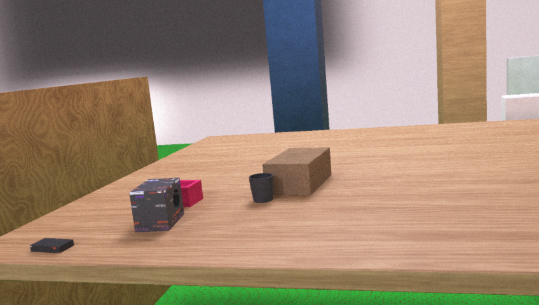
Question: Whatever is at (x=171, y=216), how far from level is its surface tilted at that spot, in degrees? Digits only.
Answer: 90

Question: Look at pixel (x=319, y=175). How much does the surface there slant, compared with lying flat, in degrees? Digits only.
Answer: 90

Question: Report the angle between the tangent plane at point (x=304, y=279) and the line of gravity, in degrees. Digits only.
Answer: 0

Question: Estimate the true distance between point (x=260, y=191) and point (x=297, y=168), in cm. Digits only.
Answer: 8.6

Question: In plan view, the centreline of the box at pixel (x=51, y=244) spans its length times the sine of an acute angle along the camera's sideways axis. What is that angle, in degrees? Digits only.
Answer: 70

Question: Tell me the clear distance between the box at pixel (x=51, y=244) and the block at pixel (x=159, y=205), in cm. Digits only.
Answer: 9.7

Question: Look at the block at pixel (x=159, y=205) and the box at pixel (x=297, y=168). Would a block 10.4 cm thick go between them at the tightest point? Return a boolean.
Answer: True

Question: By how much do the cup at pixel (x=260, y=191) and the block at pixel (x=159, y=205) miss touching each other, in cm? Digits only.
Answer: 13.1

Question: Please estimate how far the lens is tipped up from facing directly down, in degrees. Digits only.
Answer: 79

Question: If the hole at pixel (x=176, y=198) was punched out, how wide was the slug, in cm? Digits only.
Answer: 3.5

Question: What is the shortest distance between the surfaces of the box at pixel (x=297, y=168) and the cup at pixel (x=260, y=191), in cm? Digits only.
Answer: 1.1

